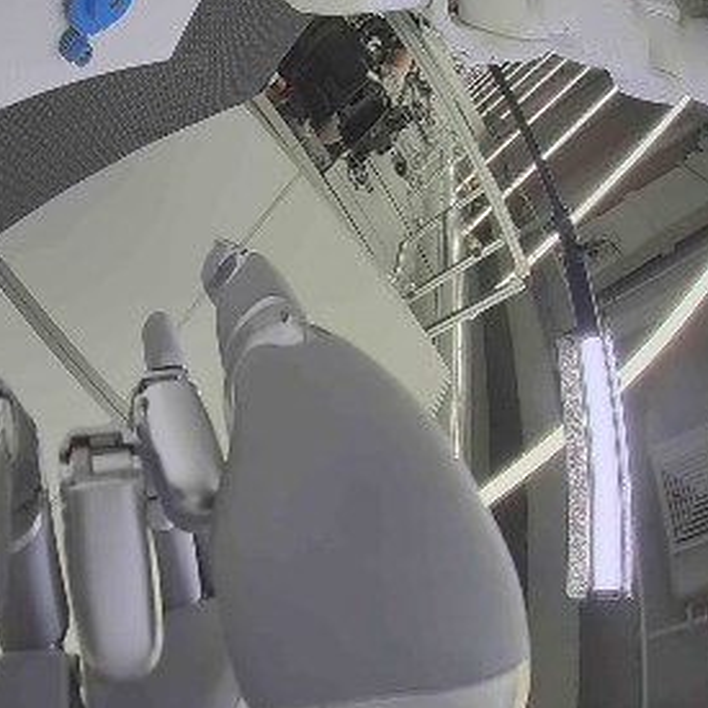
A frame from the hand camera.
Is the spot at pixel (160, 57) at less than 70 centimetres from the camera? Return a boolean.
true
For my depth test, please say which of the spot at pixel (127, 212) and the spot at pixel (55, 135) is the farther object.
spot at pixel (127, 212)
Please compute the straight-line distance between the spot at pixel (55, 135) and the spot at pixel (160, 57). (Unit: centimeters) Roughly is fine.
14
Work out how far the spot at pixel (459, 289) is from the spot at pixel (312, 114). (Unit: centimeters) Roughly is fine.
183
Need the farther of the spot at pixel (493, 451) and the spot at pixel (312, 114) from the camera.
spot at pixel (493, 451)
Along the viewing direction, how far away is the spot at pixel (181, 207)? (Unit: centimeters) Roughly is fine.
97
Could you check if the spot at pixel (459, 289) is closer to the camera than 210 centimetres? Return a boolean.
false
Let me check the distance from the spot at pixel (127, 212) to the spot at pixel (181, 207). (Unit: centimeters) Roughly is fine.
19
